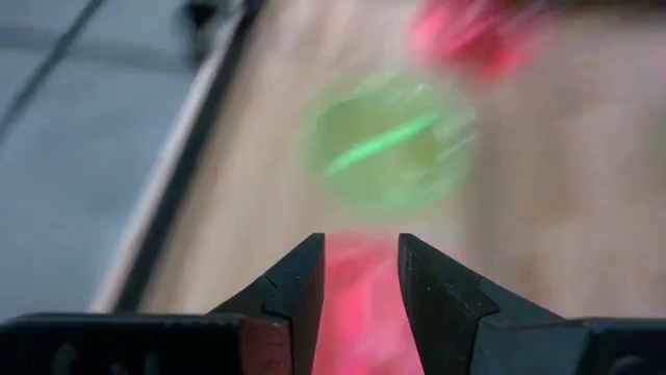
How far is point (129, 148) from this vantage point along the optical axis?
53.24 inches

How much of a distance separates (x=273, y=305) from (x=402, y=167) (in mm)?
290

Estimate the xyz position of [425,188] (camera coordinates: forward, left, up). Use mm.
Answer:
(330, -88, 2)

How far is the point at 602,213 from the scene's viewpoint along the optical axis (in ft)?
1.143

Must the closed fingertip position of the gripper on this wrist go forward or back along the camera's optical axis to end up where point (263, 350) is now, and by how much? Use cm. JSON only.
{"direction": "back", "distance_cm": 6.8}

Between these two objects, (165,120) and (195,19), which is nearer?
(195,19)

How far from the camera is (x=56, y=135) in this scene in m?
1.366

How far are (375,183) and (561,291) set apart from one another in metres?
0.201

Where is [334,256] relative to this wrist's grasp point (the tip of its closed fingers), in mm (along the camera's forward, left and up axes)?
(189, 11, -40)

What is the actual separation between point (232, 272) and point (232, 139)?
0.141 metres

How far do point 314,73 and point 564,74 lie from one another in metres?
0.323

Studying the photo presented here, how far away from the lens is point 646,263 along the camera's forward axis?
327 mm

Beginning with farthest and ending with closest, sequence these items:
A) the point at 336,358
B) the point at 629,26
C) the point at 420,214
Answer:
the point at 629,26 > the point at 420,214 > the point at 336,358

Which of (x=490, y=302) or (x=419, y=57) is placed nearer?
(x=490, y=302)

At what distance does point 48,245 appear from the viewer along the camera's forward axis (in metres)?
1.170

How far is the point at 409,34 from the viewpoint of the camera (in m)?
0.453

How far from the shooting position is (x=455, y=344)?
6.7 centimetres

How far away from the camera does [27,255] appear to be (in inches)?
45.33

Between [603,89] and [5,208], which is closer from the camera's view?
[603,89]

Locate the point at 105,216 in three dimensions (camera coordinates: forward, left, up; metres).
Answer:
(1.228, 0.845, -0.096)

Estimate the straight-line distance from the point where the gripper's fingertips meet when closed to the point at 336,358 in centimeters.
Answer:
18.5

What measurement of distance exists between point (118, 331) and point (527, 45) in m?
0.547

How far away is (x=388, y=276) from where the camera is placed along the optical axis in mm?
292

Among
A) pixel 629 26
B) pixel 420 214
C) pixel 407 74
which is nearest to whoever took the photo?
pixel 420 214

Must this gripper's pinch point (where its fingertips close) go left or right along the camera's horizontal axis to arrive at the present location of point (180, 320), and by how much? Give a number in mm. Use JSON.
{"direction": "left", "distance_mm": 26}

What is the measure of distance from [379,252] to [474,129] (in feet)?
0.646

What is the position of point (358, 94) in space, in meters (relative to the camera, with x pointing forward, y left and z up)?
(0.377, -0.026, 0.107)
